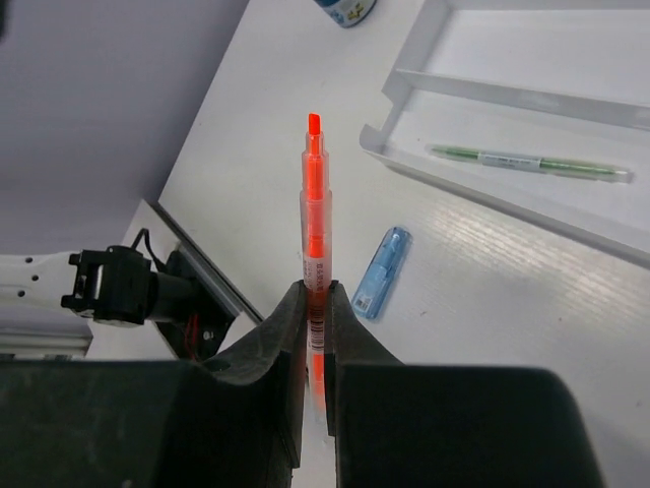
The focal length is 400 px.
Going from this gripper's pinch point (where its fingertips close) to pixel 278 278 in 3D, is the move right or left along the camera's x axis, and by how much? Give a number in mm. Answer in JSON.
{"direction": "left", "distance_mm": 56}

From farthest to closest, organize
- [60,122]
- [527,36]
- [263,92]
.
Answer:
[60,122] → [263,92] → [527,36]

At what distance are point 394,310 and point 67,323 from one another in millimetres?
679

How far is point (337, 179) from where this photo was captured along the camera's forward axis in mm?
426

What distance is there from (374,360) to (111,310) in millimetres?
432

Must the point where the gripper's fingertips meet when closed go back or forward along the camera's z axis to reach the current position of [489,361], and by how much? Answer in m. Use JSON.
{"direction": "forward", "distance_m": 0.133}

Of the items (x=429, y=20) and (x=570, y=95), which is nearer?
(x=570, y=95)

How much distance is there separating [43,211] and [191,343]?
0.371m

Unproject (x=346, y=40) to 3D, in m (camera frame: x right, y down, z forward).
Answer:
(0.015, -0.240, 0.473)

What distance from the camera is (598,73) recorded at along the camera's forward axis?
277mm

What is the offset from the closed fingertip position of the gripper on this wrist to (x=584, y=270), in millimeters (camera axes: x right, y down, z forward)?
(169, 0, 107)

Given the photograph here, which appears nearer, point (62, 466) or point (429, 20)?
point (62, 466)

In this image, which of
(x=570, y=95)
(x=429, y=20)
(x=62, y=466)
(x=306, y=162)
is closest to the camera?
(x=62, y=466)

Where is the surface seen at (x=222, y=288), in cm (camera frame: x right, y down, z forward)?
(-14.1, 6.0, 50.6)

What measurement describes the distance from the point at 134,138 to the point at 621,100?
695 millimetres

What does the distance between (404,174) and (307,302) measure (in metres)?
0.267

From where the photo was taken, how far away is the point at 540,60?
1.009ft

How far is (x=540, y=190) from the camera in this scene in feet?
0.936

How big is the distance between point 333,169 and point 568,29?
238 mm

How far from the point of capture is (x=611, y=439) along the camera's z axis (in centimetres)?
22.7

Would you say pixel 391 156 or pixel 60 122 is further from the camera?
pixel 60 122

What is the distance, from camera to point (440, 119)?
1.171 ft

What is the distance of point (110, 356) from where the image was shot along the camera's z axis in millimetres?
682

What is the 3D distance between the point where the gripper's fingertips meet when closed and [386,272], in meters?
0.202

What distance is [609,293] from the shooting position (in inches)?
9.63

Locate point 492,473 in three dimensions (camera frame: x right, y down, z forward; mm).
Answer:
(11, 17, 29)

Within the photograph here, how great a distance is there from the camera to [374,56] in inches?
17.13
